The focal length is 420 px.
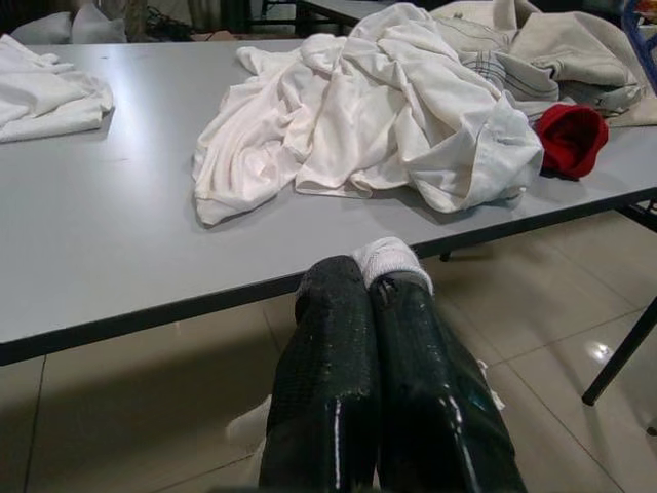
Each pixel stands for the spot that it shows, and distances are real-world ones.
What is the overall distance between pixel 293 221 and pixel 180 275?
9.8 cm

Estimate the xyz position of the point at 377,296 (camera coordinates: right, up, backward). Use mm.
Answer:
(9, -9, -80)

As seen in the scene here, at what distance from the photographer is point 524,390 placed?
109.7cm

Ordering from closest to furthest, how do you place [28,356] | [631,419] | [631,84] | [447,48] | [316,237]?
[28,356] < [316,237] < [447,48] < [631,84] < [631,419]

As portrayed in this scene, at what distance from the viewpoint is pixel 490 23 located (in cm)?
59.3

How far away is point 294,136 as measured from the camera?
1.393ft

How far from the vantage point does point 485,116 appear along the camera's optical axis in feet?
1.069

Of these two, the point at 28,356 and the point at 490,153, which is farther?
the point at 490,153

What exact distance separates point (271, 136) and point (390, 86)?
0.417ft

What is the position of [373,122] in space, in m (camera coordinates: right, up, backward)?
(0.039, 0.121, -0.402)

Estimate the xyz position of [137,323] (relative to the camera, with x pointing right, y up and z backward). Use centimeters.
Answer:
(-11.9, -4.5, -25.5)

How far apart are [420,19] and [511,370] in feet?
3.173

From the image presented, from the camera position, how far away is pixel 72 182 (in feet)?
1.192

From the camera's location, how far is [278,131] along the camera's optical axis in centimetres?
42.9

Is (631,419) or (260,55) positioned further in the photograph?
(631,419)

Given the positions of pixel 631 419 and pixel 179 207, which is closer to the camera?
pixel 179 207

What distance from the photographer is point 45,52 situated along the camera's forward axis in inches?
26.94

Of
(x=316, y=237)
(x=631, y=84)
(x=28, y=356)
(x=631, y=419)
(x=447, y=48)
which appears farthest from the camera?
(x=631, y=419)

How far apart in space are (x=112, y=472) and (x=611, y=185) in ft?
3.290

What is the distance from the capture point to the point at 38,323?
0.793 ft

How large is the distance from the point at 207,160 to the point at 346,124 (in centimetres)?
13.6

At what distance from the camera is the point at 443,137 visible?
0.347 m

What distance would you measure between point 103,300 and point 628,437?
1218mm
